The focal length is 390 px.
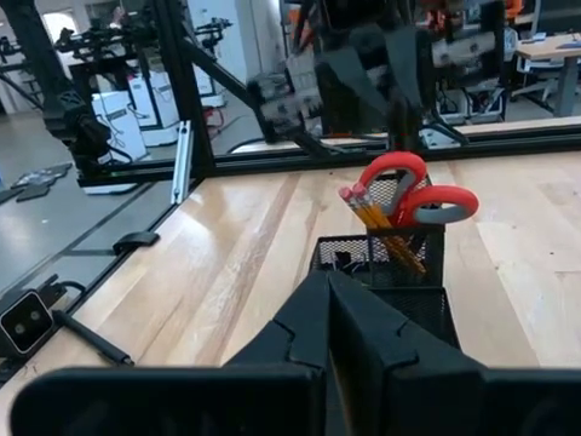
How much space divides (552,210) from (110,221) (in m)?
2.815

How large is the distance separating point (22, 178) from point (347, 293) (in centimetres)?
449.4

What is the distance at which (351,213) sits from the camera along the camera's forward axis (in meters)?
0.510

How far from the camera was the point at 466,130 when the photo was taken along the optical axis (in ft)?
2.357

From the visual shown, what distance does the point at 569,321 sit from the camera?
0.979 feet

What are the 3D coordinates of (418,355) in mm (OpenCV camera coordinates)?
(20, 21, 60)

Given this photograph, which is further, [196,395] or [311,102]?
[311,102]

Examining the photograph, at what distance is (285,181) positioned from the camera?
0.646 metres

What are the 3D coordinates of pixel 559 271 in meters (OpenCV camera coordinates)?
(0.241, 0.048, 0.351)

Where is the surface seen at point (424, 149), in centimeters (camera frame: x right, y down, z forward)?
(21.3, -10.9, 63.0)

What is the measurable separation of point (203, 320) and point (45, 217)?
3187 mm

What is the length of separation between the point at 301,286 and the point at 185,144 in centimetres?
61.8

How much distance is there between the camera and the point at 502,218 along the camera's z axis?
17.49 inches

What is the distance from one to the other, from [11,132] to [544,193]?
5912 mm

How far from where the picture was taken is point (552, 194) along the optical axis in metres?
0.478

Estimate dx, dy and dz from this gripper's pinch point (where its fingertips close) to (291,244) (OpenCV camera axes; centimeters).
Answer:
(-0.9, 1.1, 35.3)

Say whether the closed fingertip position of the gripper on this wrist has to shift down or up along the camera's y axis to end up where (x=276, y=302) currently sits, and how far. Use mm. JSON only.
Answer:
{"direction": "down", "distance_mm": 60}

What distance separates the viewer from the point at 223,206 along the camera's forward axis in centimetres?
59.1

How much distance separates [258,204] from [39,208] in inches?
129.03

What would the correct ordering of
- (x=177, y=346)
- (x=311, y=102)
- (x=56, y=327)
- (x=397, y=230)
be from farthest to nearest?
(x=56, y=327), (x=177, y=346), (x=311, y=102), (x=397, y=230)

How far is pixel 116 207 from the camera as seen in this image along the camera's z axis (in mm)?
2938

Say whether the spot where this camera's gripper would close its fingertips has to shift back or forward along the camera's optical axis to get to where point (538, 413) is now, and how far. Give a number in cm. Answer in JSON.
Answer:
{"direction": "back", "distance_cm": 7.4}

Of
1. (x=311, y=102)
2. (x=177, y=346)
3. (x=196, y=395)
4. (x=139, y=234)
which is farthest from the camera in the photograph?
(x=139, y=234)

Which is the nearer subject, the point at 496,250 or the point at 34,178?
the point at 496,250

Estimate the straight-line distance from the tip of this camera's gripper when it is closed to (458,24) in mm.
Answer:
242

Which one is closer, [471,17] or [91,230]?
[471,17]

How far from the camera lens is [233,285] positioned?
40.6cm
